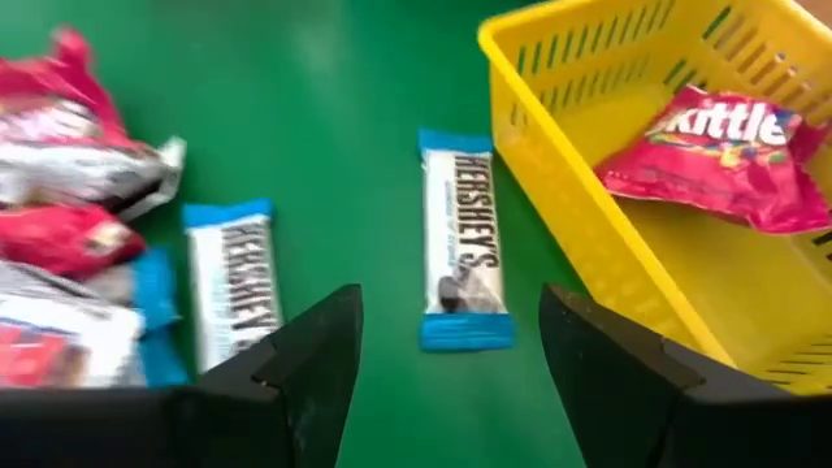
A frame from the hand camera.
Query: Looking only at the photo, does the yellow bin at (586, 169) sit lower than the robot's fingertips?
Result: no
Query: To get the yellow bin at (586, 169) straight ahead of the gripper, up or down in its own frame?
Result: up
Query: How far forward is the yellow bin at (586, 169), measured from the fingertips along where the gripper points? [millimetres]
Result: 24 millimetres
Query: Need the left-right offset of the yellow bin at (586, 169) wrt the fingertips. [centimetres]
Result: right by 3.9 centimetres
